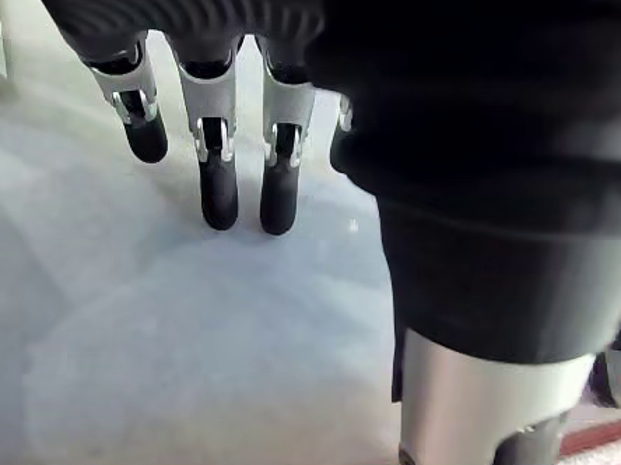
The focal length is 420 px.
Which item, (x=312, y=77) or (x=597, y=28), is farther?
(x=312, y=77)

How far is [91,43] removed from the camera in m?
0.09

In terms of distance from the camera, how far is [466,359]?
0.221 ft

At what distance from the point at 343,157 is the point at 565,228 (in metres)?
0.03

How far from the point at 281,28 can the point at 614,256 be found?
0.06 m

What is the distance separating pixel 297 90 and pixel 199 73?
0.03 meters

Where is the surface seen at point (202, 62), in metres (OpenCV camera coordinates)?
(-0.029, -0.045, 0.111)

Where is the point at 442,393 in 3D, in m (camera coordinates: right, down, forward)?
(0.022, 0.027, 0.072)

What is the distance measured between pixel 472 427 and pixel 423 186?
0.144 feet

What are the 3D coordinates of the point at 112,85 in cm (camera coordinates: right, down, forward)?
(-5.8, -4.3, 12.2)

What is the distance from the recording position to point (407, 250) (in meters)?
0.07

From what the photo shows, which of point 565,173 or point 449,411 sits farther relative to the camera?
point 449,411

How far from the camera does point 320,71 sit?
63mm

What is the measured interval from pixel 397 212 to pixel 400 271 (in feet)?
0.04

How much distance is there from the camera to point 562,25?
0.148 ft

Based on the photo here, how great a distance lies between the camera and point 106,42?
0.09 meters

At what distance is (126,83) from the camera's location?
0.12 meters

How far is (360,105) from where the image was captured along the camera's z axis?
2.40 inches

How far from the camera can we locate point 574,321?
0.200 feet

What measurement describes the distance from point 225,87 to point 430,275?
8.9 centimetres

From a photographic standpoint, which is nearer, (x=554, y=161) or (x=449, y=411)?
(x=554, y=161)
